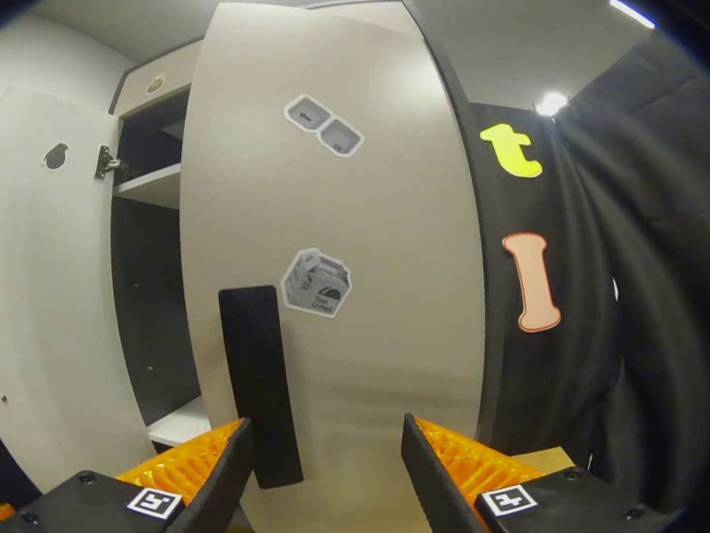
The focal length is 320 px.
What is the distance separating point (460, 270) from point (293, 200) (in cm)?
15.7

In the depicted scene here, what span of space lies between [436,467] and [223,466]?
79 mm

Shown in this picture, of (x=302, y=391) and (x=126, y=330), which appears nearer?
(x=302, y=391)

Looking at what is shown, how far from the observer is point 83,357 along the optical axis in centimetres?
32.7

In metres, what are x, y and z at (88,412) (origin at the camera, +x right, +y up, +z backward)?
(-0.421, -0.254, -0.299)

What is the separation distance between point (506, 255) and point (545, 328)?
0.26 m

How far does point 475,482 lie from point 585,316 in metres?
0.93

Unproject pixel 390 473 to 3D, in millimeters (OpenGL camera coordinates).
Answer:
(42, -233, -245)

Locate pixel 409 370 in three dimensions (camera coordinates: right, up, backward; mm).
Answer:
(48, -100, -249)

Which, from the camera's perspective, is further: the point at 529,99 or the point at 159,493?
the point at 529,99

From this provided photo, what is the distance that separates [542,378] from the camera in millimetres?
705

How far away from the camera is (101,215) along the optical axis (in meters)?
0.39

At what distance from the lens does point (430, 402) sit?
250mm

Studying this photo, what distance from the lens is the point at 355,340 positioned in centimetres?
24.9

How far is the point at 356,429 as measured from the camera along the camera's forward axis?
24.6 cm

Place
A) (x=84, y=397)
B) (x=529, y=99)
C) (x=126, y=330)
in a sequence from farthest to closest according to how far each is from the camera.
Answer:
(x=529, y=99) → (x=126, y=330) → (x=84, y=397)

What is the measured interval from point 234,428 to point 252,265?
0.525 ft

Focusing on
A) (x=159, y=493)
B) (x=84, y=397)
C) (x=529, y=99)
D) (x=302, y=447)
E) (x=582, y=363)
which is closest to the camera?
(x=159, y=493)

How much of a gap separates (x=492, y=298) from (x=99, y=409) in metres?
0.59

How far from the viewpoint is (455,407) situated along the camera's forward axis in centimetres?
25.0

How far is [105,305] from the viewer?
1.307ft

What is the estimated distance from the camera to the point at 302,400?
246 mm

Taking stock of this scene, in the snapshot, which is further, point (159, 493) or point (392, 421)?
point (392, 421)
